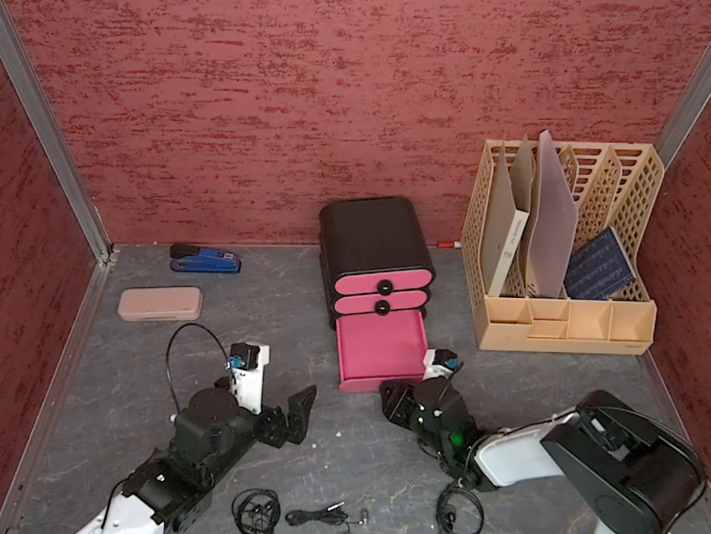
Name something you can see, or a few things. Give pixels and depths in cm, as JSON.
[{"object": "beige file organizer", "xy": [551, 232], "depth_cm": 104.0}, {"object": "pink pencil case", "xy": [134, 303], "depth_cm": 110.4}, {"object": "translucent plastic folder", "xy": [552, 229], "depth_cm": 104.9}, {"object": "white booklet", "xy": [520, 220], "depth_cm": 88.0}, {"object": "black drawer cabinet shell", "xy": [377, 234], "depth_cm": 104.8}, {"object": "dark blue notebook", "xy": [604, 269], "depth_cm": 103.1}]
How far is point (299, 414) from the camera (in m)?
0.711
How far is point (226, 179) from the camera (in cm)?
112.1
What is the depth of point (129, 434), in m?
0.945
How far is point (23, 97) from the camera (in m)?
0.947
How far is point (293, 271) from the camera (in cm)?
118.8
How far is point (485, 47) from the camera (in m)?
0.904
